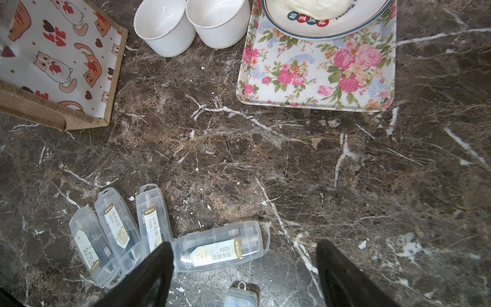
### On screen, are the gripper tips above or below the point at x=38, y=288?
Above

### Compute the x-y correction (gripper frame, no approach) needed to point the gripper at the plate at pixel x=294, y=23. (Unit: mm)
78 millimetres right, 137 millimetres up

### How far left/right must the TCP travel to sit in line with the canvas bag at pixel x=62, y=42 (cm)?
30.4 centimetres left

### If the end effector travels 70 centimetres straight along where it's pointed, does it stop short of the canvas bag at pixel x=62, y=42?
No

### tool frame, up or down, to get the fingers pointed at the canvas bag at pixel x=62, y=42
Up

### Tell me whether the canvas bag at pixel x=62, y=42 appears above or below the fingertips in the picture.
Above

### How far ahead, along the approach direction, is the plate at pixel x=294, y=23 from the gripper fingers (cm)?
Approx. 27.4 centimetres

